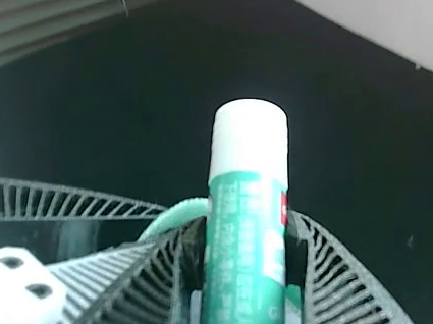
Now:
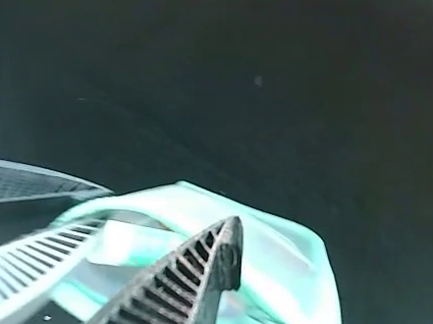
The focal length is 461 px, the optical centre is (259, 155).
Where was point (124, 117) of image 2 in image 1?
hidden
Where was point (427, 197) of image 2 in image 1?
out of view
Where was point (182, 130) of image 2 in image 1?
hidden
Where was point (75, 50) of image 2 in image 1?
hidden
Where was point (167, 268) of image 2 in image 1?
on the gripper
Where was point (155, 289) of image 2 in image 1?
on the gripper
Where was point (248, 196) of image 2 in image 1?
out of view
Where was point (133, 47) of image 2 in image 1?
hidden
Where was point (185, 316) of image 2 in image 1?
on the gripper
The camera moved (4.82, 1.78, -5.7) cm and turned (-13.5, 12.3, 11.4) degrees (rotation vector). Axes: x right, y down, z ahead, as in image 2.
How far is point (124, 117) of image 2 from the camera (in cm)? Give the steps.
Match in image 1: hidden, so can't triangulate
Estimated depth ~ 45.1 cm
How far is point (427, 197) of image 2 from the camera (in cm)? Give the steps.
Match in image 1: out of view, so can't triangulate
Estimated depth ~ 40.2 cm
